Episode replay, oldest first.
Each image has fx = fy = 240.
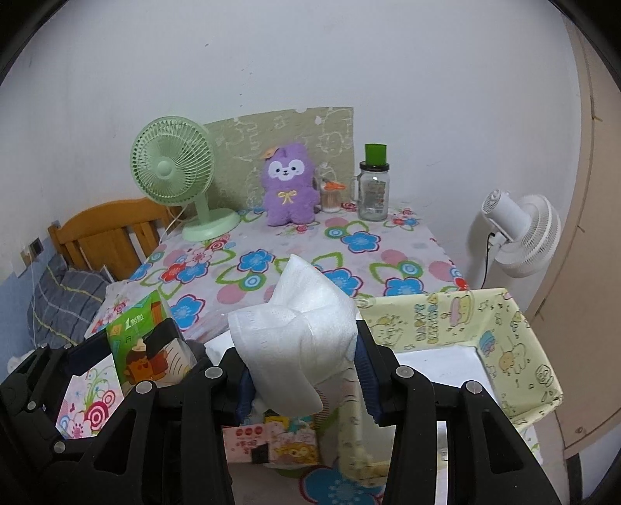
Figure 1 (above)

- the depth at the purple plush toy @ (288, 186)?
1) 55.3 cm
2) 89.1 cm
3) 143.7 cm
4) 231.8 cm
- 1
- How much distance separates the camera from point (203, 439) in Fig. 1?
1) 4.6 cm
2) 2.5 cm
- 1
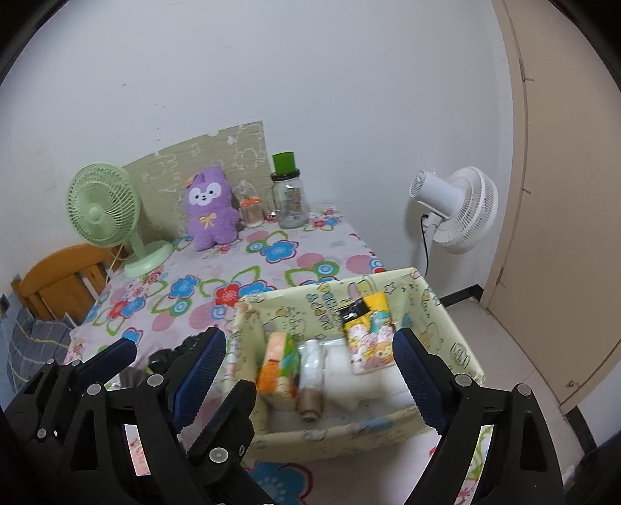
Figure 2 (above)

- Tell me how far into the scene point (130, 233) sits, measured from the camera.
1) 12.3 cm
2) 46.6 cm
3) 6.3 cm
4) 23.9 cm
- 2
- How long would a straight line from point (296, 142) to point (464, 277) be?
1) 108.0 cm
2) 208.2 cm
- 1
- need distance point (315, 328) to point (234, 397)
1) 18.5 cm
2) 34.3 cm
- 1
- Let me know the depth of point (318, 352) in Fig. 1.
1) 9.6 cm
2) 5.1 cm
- 1
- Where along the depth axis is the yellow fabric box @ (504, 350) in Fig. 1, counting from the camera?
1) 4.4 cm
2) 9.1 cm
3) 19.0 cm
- 3
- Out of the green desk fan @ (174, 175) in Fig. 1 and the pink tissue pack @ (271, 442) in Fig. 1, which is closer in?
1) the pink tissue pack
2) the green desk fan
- 1
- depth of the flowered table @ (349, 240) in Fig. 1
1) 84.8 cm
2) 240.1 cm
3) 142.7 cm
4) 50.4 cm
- 4
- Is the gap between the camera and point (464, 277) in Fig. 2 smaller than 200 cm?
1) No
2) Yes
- 2
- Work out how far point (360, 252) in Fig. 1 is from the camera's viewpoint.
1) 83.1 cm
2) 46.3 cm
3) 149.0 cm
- 2
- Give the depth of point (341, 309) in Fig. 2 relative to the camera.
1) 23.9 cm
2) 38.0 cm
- 1
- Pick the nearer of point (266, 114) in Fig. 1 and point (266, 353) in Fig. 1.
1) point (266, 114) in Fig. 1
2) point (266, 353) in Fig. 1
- 2
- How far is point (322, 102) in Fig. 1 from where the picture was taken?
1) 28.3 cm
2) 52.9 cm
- 2
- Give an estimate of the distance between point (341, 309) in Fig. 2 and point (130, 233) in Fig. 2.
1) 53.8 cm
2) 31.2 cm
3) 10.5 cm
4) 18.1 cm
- 1
